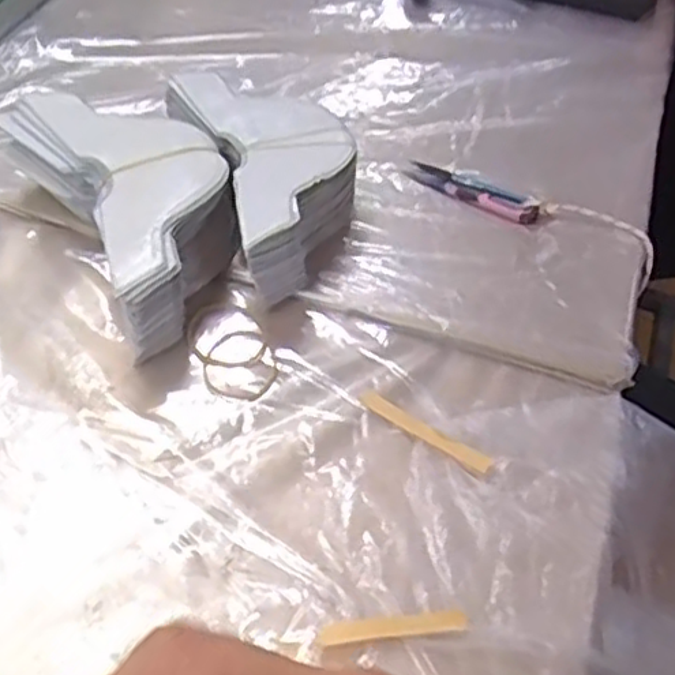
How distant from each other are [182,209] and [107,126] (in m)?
0.090

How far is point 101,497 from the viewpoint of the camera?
17.15 inches

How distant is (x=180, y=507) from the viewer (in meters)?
0.433

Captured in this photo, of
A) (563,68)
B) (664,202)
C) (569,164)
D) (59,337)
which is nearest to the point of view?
(59,337)

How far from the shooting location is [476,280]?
54.1 cm

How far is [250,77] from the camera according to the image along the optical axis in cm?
66.7

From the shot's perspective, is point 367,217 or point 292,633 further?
point 367,217

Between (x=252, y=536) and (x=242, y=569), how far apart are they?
0.058 feet

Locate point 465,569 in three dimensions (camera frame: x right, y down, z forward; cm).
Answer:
(6.6, 11.9, 42.5)

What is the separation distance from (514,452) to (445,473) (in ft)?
0.143

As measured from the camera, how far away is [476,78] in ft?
2.270

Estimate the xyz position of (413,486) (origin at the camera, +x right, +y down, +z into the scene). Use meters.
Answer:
(0.042, 0.081, 0.454)

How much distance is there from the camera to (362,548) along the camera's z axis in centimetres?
43.0

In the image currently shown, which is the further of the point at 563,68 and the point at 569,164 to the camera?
the point at 563,68

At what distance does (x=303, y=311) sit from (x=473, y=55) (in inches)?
12.78

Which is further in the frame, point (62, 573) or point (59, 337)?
point (59, 337)

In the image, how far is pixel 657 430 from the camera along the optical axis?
1.668 ft

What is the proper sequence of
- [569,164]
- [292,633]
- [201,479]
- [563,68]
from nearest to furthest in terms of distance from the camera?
1. [292,633]
2. [201,479]
3. [569,164]
4. [563,68]

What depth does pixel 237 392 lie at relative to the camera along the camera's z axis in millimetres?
481

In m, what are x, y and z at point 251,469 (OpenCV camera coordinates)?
(-0.047, 0.072, 0.452)

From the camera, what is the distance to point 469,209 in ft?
1.929

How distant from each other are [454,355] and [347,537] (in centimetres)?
14.0

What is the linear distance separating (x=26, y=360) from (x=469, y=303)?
0.268m
